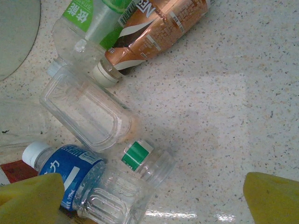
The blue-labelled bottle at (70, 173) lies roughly 0.129 meters from the fingertips.
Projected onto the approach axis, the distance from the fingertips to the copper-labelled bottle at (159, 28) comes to 0.134 meters.
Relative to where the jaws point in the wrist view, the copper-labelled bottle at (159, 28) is 0.068 meters up.
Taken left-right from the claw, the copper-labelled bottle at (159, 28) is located 0.007 meters right.
